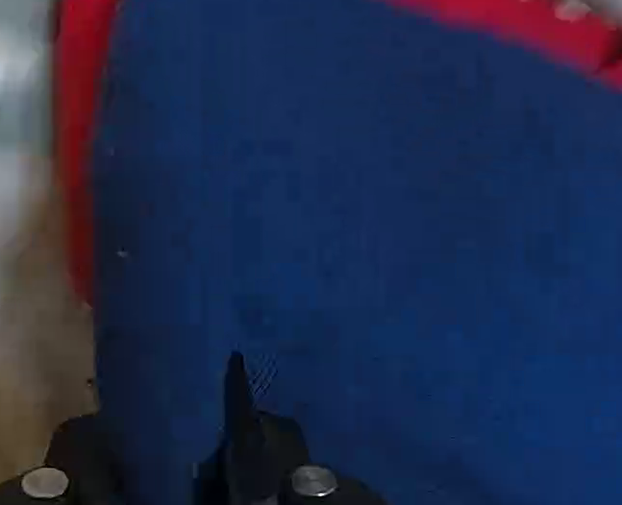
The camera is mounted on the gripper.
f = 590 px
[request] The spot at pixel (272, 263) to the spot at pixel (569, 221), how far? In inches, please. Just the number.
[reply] 4.6
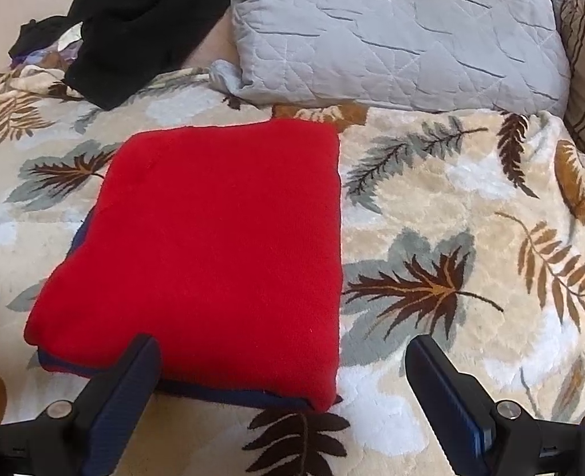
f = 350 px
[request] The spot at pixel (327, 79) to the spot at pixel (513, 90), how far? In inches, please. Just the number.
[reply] 11.2
